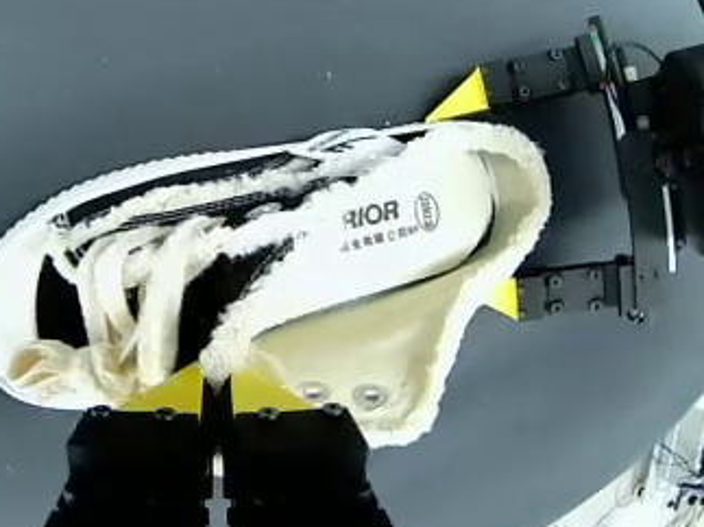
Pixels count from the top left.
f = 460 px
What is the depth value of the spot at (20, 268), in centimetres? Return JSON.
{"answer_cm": 14}
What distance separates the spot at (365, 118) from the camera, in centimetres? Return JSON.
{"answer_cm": 21}
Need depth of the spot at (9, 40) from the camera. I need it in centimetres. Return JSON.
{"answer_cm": 16}
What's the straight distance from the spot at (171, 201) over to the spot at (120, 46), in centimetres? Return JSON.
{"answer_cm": 9}
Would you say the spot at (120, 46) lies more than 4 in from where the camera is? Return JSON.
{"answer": true}
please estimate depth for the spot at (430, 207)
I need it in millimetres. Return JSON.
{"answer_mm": 192}
